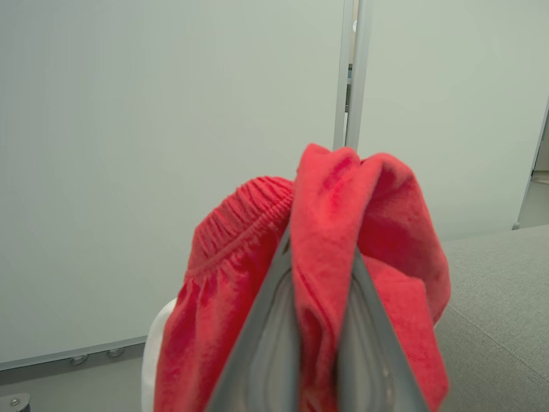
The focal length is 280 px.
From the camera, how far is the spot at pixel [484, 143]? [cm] about 96.5 cm
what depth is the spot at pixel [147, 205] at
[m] about 0.670 m
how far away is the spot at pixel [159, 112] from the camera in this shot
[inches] about 24.4 in
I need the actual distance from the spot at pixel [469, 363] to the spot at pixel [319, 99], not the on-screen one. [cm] about 64.4 cm
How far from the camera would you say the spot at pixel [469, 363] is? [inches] about 15.9 in
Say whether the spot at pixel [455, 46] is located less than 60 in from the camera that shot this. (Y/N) Y
